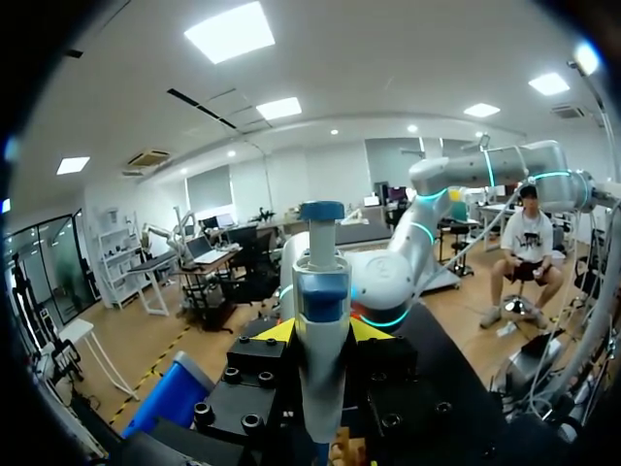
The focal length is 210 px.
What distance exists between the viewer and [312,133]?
3917 mm

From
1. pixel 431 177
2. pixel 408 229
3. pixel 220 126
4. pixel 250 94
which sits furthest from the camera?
pixel 220 126

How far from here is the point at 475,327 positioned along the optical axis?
1314 mm

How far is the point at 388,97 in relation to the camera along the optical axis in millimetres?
2508

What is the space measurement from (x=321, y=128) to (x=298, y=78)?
6.299 feet

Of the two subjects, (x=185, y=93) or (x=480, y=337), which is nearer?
(x=480, y=337)

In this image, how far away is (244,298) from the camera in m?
1.67

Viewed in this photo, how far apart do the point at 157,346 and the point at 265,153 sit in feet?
15.91

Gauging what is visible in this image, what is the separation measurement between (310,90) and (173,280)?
442.4cm

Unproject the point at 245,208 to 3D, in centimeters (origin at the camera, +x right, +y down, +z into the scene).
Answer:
(-205.8, -93.9, 531.6)

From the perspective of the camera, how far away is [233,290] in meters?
1.67

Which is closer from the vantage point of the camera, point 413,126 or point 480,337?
point 480,337

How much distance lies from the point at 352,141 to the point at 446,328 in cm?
478.3

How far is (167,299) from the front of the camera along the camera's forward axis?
2.75m

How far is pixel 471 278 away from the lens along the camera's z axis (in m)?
2.13

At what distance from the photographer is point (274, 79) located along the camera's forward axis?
1.75 metres

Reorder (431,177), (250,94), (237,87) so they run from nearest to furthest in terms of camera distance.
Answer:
(431,177)
(237,87)
(250,94)

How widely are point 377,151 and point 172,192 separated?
5.93m

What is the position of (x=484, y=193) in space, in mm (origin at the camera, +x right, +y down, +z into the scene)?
(3705, -1107, 3472)

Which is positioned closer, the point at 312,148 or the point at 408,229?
the point at 408,229

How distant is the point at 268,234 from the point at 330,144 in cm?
379.9

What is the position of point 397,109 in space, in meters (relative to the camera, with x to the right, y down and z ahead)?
(1.396, -2.427, 2.990)

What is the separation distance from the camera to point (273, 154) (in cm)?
492.9
